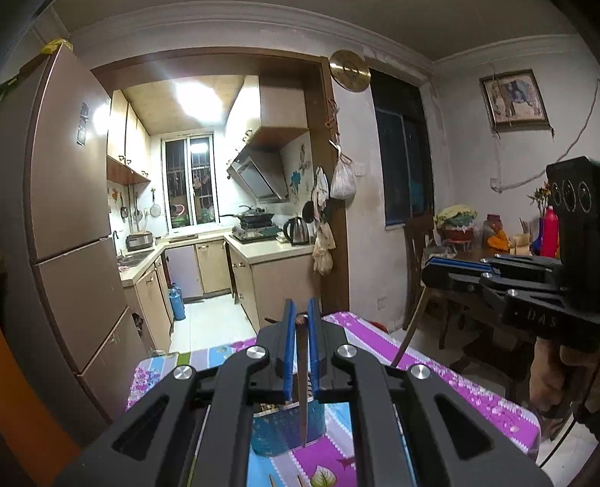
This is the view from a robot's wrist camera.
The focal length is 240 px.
Question: Work out how far the spot at pixel [218, 119] is from the camera's viewpoint. (Unit: centimetres) Number only.
Answer: 271

Question: Please tell me whether the spot at pixel [188, 375] or the spot at pixel [310, 118] is farther from the camera.
Answer: spot at pixel [310, 118]

Question: Measure the straight-line distance from the spot at pixel [310, 118] to the spot at pixel [403, 217]. (Unit: centimetres) Number only.
Answer: 107

